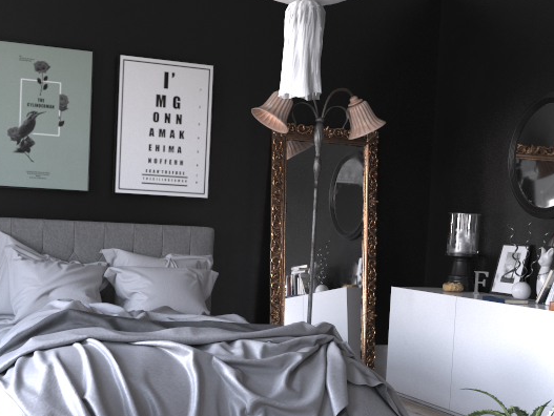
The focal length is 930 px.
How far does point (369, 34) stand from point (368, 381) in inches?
155

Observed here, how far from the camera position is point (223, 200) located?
762 cm

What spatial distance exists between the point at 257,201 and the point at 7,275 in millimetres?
2169

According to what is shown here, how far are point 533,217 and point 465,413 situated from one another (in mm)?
1583

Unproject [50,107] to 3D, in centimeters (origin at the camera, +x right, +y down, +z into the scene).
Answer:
(-169, -75, 702)

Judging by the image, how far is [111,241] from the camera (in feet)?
23.2

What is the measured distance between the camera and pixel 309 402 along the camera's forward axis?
4.74m

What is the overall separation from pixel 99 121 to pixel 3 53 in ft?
2.79

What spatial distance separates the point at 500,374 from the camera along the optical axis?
6.26 metres

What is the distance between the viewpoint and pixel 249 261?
7.71 m

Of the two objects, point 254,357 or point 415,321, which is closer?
point 254,357

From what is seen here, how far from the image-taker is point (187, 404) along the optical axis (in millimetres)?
4551

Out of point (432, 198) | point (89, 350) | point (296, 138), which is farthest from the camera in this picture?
point (432, 198)

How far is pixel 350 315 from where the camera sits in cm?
791

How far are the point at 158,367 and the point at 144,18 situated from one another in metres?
3.55

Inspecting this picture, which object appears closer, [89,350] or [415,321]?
[89,350]

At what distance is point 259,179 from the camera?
7749 mm

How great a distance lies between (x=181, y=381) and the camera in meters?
4.64

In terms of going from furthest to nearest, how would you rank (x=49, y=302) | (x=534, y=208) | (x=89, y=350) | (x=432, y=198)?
(x=432, y=198), (x=534, y=208), (x=49, y=302), (x=89, y=350)

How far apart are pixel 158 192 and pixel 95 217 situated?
21.0 inches

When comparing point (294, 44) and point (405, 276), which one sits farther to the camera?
point (405, 276)

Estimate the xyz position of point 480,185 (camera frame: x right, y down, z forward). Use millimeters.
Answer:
(1667, -179, 7718)

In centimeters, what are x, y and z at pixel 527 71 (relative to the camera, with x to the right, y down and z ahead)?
(191, -103, 728)
